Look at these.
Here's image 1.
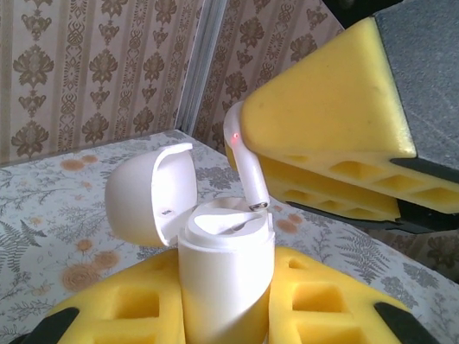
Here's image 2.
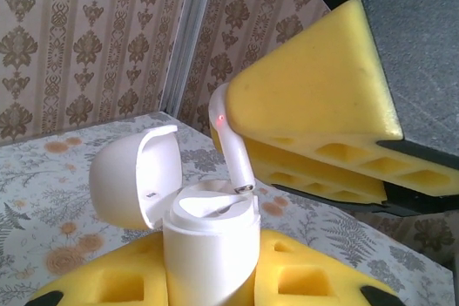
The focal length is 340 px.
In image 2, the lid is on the left.
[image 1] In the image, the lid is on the left.
